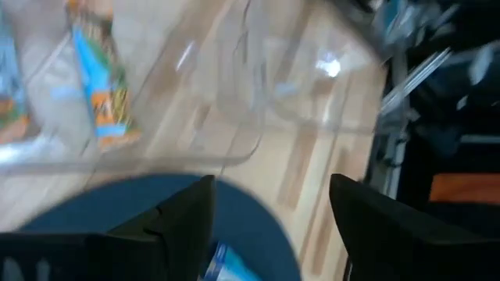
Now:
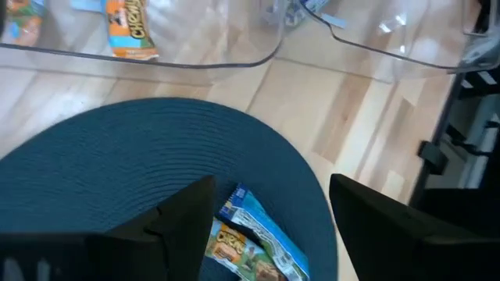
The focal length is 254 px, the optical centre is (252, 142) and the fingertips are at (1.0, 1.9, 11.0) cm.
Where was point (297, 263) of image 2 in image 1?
out of view
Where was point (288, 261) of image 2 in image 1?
out of view
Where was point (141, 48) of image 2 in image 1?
[125, 132]
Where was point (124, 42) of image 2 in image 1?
[109, 131]
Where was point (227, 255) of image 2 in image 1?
out of view
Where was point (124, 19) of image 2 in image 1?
[110, 109]
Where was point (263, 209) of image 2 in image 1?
[242, 261]
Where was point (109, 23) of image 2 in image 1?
[95, 115]
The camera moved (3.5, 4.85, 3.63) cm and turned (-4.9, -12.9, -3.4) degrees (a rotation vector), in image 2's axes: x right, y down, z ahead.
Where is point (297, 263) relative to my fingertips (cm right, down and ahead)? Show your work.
Match in image 1: out of view, so can't triangulate
Estimated depth ≈ 26.5 cm
Right of the camera = (x - centre x) * depth / focal length = (297 - 252) * 26.5 / 254 = 4.7 cm
Down from the camera = (y - centre y) * depth / focal length = (263 - 142) * 26.5 / 254 = 12.6 cm
From the fingertips = (right, down, depth) - fingertips = (4.7, 12.6, 26.5) - (1.0, 1.9, 11.0) = (3.7, 10.7, 15.5) cm
Between the fingers? no
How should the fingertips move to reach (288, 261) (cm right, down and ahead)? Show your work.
Match in image 1: out of view, so can't triangulate
Estimated depth ≈ 26.5 cm
Right of the camera = (x - centre x) * depth / focal length = (288 - 252) * 26.5 / 254 = 3.8 cm
Down from the camera = (y - centre y) * depth / focal length = (261 - 142) * 26.5 / 254 = 12.4 cm
From the fingertips = (right, down, depth) - fingertips = (3.8, 12.4, 26.5) - (1.0, 1.9, 11.0) = (2.8, 10.5, 15.5) cm
Between the fingers? no
